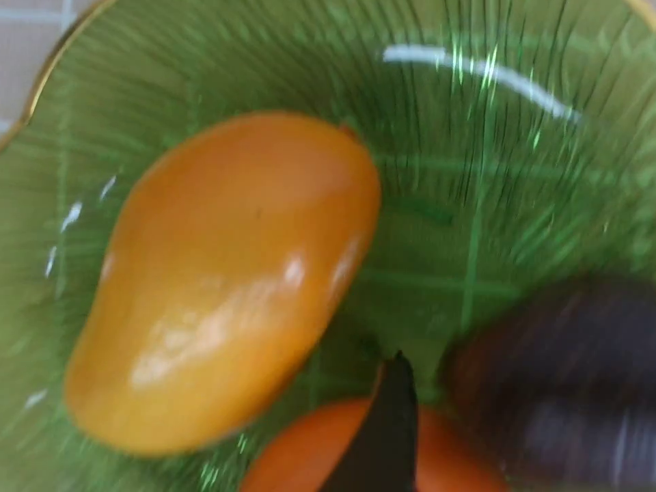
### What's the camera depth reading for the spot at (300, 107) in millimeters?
~187 mm.

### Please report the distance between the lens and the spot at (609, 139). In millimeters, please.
~171 mm.

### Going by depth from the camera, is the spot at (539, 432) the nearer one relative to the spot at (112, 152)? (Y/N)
Y.

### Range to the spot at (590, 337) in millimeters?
~155 mm.

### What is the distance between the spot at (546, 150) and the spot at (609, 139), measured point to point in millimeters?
~17 mm.

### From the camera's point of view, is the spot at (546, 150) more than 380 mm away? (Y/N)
N.

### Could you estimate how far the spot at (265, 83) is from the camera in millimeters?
~187 mm.

